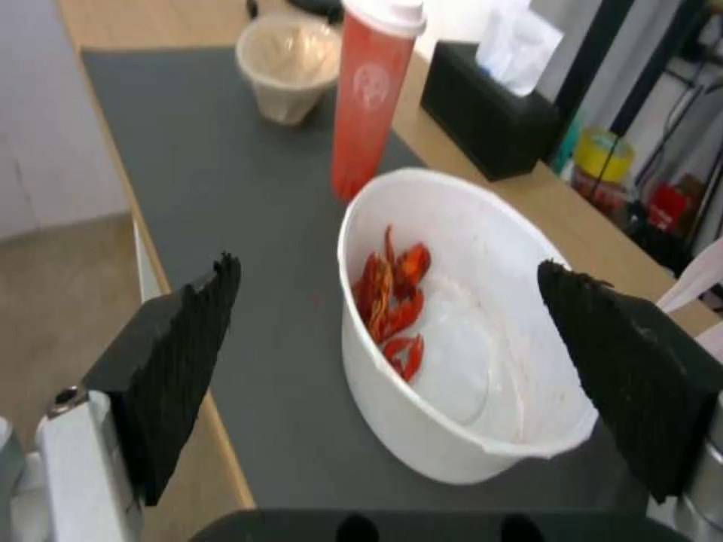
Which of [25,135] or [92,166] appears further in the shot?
[92,166]

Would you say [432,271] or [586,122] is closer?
[432,271]

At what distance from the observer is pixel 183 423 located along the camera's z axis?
0.284ft

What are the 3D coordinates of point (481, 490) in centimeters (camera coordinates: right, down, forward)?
(10.1, 13.9, 30.6)

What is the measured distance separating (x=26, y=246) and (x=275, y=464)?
1.410 m

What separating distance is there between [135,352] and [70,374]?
1236mm

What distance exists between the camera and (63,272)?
118.4cm

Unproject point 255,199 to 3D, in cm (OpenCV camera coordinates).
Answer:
(-12.9, -6.5, 44.3)

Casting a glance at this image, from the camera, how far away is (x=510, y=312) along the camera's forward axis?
0.386 metres

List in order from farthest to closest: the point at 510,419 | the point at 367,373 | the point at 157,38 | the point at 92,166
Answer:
the point at 92,166, the point at 157,38, the point at 510,419, the point at 367,373

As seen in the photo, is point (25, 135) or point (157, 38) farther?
point (25, 135)

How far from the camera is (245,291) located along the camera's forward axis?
362mm

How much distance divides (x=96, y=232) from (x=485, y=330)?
1.424 meters

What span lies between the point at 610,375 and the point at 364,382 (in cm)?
20.2

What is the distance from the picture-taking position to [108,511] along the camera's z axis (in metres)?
0.055

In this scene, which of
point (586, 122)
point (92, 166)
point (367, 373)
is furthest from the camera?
point (92, 166)

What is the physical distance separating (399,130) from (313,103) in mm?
169

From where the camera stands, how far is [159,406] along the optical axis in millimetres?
77

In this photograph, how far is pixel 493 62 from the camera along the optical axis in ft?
2.081

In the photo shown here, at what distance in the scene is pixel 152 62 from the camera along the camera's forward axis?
55.0 cm

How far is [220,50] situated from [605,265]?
0.679 metres

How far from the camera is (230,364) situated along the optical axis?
0.315m

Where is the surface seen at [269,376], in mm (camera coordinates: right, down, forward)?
(-81, 69, 319)
